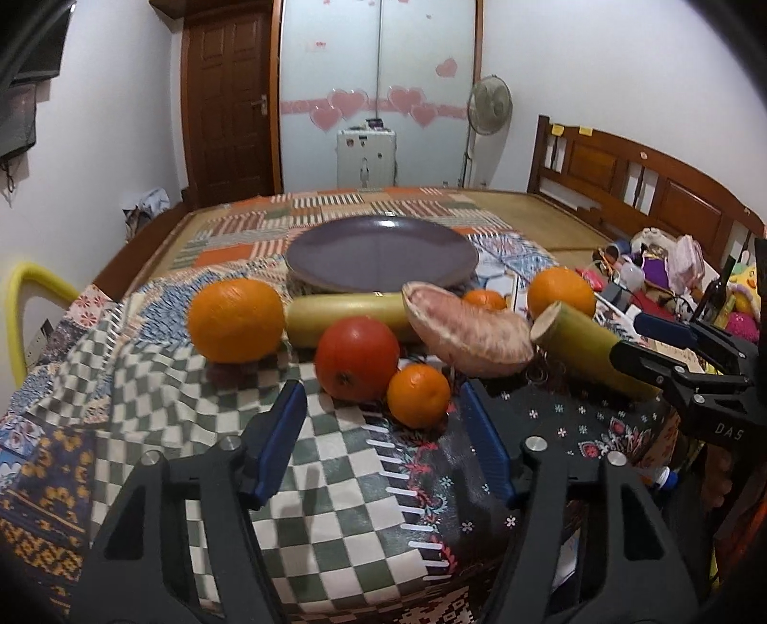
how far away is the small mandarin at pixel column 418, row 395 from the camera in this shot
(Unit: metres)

The depth is 0.141 m.

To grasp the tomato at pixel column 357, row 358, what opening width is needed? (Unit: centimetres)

4.4 cm

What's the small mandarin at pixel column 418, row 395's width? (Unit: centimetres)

I'd say 3.3 cm.

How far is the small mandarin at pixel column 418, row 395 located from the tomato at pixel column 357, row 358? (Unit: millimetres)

Close to 36 mm.

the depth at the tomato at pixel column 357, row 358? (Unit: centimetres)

14.9 cm.

